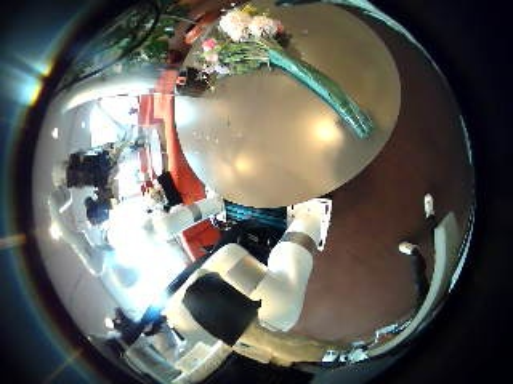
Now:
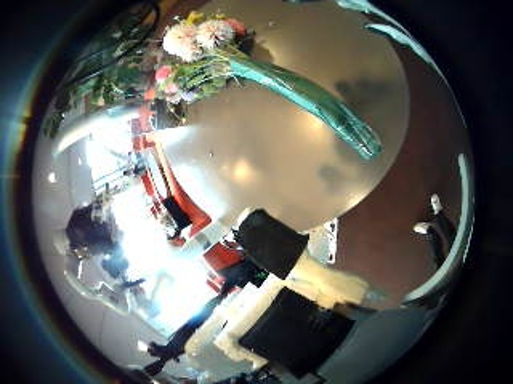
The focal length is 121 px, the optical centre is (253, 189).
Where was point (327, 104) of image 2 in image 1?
[336, 92]
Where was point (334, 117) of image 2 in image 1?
[339, 102]
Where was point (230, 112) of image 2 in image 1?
[255, 90]
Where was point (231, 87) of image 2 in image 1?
[262, 70]
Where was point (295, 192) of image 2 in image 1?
[299, 163]
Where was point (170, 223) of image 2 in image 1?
[161, 199]
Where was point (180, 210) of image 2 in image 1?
[173, 187]
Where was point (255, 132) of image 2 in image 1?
[274, 107]
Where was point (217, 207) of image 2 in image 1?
[218, 177]
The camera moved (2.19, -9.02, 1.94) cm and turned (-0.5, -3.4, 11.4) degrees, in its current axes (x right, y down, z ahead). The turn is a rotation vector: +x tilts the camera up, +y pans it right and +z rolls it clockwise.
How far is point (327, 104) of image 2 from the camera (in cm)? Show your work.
In image 1: (336, 92)
Lens distortion: too large to triangulate
Depth ~ 11.8 cm
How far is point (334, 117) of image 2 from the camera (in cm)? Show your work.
In image 1: (339, 102)
Lens distortion: too large to triangulate
Depth ~ 12.3 cm
